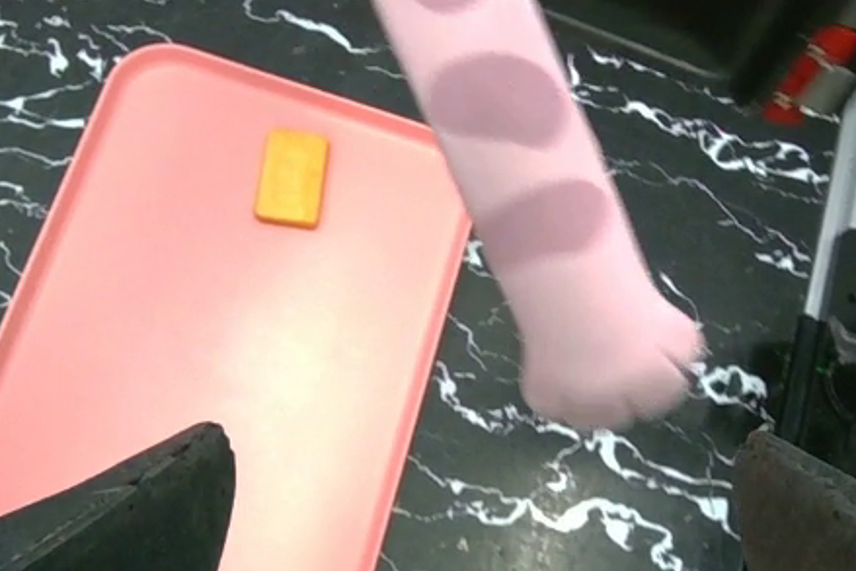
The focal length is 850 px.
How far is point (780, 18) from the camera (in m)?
0.144
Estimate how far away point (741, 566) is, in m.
0.498
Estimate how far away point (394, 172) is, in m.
0.504
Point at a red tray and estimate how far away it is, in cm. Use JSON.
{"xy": [195, 312], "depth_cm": 46.3}
